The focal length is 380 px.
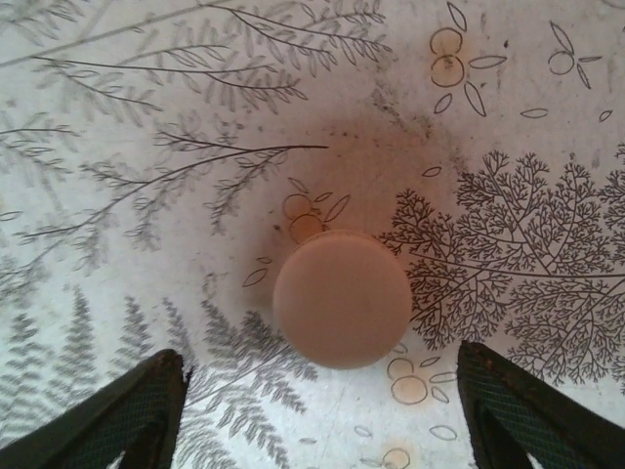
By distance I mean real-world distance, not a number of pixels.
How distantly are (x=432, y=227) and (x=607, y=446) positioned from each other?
0.07 meters

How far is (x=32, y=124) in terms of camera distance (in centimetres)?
11.8

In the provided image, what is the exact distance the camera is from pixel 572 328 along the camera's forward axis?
0.11 m

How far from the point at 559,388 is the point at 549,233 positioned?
48 millimetres

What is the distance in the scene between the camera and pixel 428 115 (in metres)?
0.11

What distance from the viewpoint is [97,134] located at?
0.12 meters

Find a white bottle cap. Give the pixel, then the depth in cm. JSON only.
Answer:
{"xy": [342, 297], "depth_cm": 10.5}

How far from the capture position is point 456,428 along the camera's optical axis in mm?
119

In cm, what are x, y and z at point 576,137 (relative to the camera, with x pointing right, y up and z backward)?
(7.5, 2.9, -10.8)

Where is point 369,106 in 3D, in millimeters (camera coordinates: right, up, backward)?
(16, 39, -111)

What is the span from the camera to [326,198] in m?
0.12

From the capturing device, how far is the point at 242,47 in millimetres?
111

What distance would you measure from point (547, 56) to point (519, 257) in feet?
0.19

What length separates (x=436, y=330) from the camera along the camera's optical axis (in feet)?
0.38

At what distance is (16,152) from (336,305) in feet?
0.37
